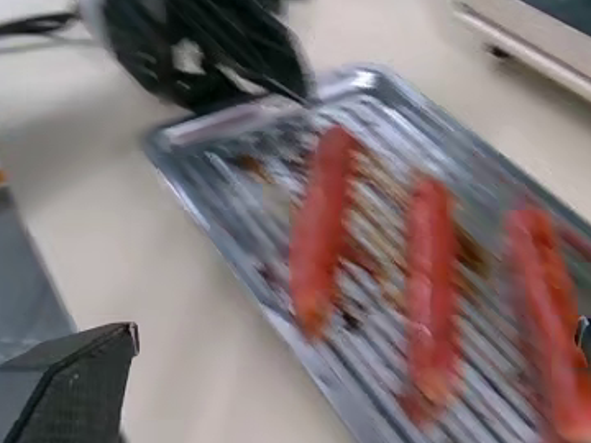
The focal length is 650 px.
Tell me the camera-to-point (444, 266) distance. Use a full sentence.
The camera sees point (444, 266) at a depth of 251 millimetres.
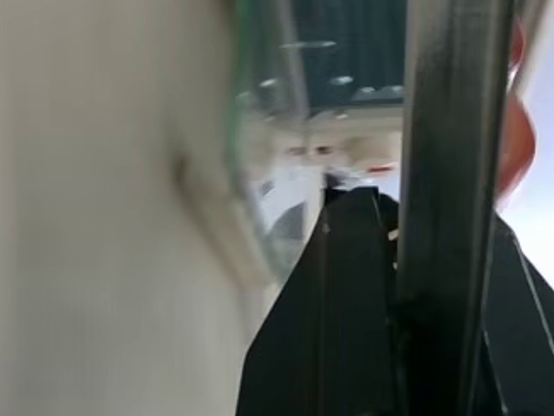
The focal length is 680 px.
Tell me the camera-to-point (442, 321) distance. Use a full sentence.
The camera sees point (442, 321) at a depth of 61 millimetres.
